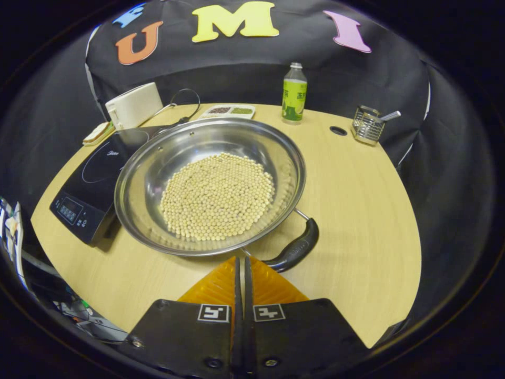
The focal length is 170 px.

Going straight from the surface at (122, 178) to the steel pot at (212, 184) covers 14.6 centimeters.
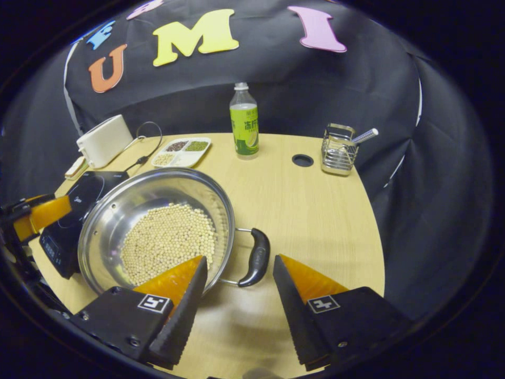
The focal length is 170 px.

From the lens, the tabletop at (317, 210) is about 30.1 centimeters away.
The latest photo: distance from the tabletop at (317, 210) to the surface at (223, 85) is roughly 56.6 centimeters
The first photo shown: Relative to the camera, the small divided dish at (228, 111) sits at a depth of 50.2 centimeters.
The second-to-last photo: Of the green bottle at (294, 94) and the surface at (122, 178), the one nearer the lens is the surface at (122, 178).
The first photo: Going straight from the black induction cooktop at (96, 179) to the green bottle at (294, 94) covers 51.4 centimeters.
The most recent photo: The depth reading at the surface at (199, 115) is 60.7 centimeters.
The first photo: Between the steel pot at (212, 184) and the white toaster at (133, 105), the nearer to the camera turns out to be the steel pot.
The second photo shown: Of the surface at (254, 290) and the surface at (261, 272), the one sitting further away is the surface at (254, 290).
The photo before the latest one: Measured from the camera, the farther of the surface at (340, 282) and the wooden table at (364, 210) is the wooden table at (364, 210).
